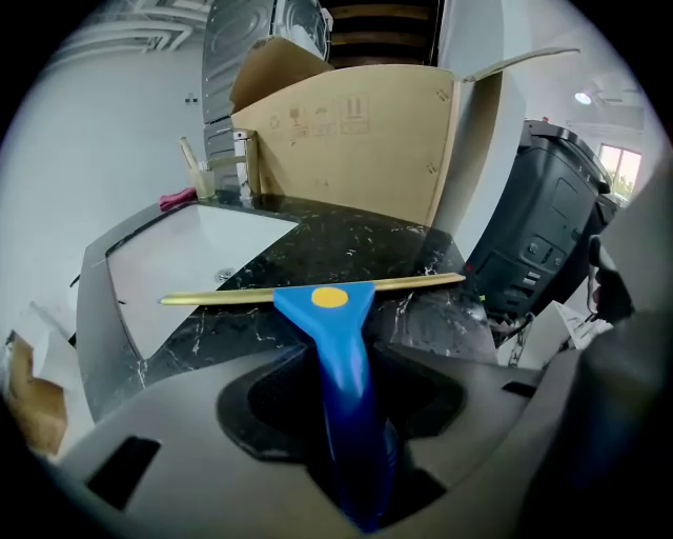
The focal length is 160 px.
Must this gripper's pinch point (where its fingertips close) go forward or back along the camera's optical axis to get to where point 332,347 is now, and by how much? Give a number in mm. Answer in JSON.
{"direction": "back", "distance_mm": 19}

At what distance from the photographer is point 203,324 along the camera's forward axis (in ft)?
0.366

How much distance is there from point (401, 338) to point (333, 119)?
1.129 feet

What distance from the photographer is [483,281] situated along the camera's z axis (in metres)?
0.593

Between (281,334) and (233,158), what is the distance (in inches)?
14.86

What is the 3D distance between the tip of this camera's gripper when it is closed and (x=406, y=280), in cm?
9.6

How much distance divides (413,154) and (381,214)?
13.9 centimetres

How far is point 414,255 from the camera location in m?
0.221

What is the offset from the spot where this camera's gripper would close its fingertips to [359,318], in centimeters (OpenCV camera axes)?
(0.7, -1.8, -0.4)

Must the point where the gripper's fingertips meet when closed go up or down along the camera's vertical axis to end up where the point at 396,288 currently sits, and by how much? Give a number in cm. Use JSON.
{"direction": "up", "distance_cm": 3.1}

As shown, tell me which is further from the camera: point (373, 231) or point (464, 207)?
point (464, 207)

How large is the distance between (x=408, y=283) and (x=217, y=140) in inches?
41.75

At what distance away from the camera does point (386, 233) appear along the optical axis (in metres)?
0.265

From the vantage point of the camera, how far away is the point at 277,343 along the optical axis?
11.1cm

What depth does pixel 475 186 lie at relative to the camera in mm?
362

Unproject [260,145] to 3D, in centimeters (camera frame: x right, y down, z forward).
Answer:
(-18.9, -30.0, 31.2)

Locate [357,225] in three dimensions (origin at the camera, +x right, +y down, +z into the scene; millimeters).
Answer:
(36, -75, 278)

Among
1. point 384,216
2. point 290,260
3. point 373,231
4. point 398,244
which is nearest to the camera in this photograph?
point 290,260

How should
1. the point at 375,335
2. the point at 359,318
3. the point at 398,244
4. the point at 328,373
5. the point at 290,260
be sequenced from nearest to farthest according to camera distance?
the point at 328,373 < the point at 359,318 < the point at 375,335 < the point at 290,260 < the point at 398,244

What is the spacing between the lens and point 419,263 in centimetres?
20.5

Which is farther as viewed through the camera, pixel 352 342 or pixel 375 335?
pixel 375 335

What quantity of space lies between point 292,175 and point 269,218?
0.142 metres

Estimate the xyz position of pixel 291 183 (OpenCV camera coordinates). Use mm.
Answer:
(-113, -210, 363)

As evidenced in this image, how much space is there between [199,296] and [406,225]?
342 mm

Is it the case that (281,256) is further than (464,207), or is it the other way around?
(464,207)

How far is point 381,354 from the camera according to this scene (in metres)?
0.080

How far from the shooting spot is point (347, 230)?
262 millimetres
